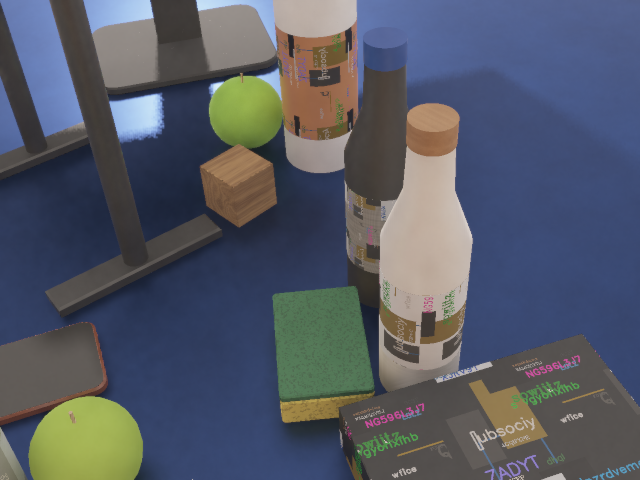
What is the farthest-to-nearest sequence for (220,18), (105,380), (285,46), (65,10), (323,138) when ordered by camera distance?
(220,18) → (323,138) → (285,46) → (105,380) → (65,10)

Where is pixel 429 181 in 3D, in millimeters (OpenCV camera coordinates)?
(65, -35, 471)

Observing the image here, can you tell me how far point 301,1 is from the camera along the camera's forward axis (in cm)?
68.7

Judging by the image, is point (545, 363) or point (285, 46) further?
point (285, 46)

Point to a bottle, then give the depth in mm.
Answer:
(424, 258), 496 mm

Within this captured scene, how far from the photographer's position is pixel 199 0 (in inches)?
44.09

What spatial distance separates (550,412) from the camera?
52.6cm

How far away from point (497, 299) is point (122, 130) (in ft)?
1.503

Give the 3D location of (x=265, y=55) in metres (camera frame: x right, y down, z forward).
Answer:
(-0.066, -0.225, 0.974)

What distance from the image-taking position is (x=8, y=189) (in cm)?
81.0

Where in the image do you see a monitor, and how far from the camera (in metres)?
(182, 46), 1.000 metres

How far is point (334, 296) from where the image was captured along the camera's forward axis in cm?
63.4

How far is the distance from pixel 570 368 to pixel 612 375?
0.091 feet

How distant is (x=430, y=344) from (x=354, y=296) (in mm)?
103

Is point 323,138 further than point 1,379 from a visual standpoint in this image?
Yes

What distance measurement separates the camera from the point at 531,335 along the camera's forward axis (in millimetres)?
635

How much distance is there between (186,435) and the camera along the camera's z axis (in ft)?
1.900

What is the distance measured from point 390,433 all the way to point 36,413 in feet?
0.884

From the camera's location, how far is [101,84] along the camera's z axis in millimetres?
586
